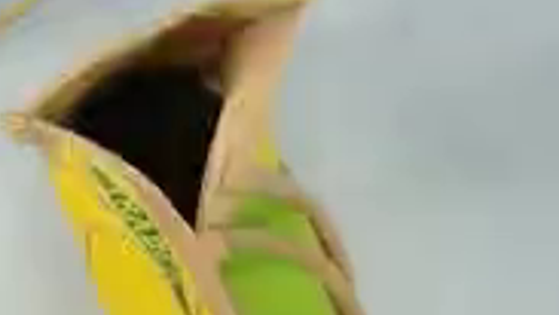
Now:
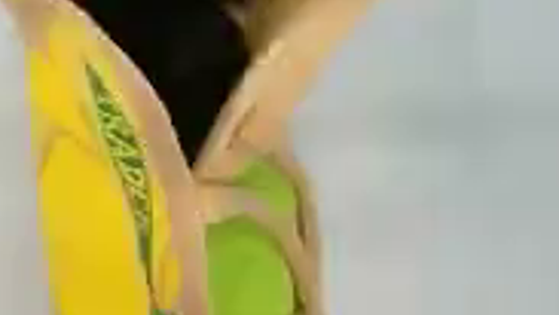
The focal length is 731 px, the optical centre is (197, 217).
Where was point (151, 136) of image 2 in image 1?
[154, 208]
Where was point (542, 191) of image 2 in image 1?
[531, 148]
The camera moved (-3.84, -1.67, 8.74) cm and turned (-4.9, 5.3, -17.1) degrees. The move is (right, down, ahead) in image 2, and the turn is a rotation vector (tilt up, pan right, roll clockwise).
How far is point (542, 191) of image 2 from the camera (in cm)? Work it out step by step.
Same point in image 1: (531, 148)
Lens distortion: small
Without the rotation = (531, 148) rotated by (4.9, -5.3, 17.1) degrees = (469, 178)
Parallax in x = 469 - 542 = -73 px
Pixels from centre = 469 - 197 = 272 px
Depth = (focal length * move right - pixels from centre * move ahead) / parallax = (731 * (-3.84) - 272 * 8.74) / (-73) = (-2807.04 - 2377.28) / (-73) = -5184.32 / (-73) = 71.0 cm
